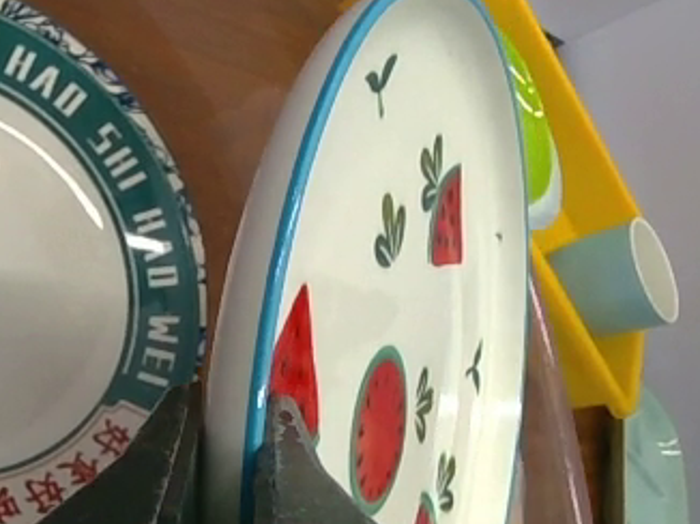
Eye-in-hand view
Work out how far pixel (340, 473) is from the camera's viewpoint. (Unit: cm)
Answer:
About 18.6 cm
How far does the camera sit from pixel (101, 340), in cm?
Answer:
About 31.9 cm
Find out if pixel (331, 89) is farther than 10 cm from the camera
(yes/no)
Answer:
Yes
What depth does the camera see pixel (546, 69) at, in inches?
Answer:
About 29.3 in
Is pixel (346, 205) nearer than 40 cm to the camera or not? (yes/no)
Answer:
Yes
